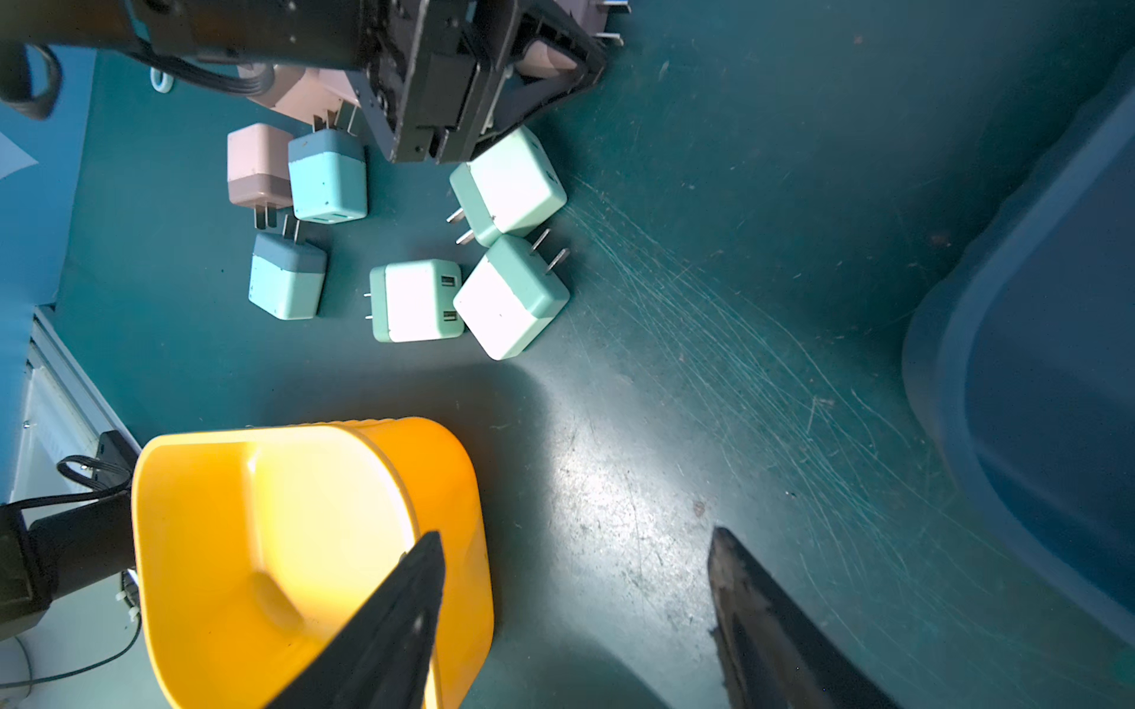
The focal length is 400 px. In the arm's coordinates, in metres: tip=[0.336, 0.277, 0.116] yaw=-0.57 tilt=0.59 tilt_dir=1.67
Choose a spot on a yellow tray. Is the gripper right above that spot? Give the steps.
Yellow tray: at (278, 518)
Where the gripper would land: (652, 450)
Offset right in the image: about -0.281 m
Offset up in the image: about -0.081 m
Image right, in the arm's axes = (cos(yaw), sin(yaw)) = (cos(-0.57), sin(-0.57)) = (0.842, -0.540)
Image up, in the arm's axes = (-sin(yaw), cos(yaw)) = (0.540, 0.842)
Move = offset right * image right + offset up * image up = -0.281 * (0.842, -0.540) + (-0.081) * (0.540, 0.842) = (-0.280, 0.084) m
New position = tip + move = (0.336, 0.277) + (-0.280, 0.084) = (0.056, 0.361) m
Length of the move = sqrt((-0.280)^2 + 0.084^2) = 0.292 m
Lined up (within 0.02 m)? 0.292 >= 0.02, so no
